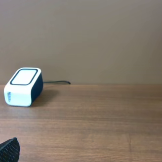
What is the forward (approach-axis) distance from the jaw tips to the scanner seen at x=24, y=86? About 37 centimetres along the axis.
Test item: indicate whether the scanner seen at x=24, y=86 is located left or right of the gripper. Looks like left.
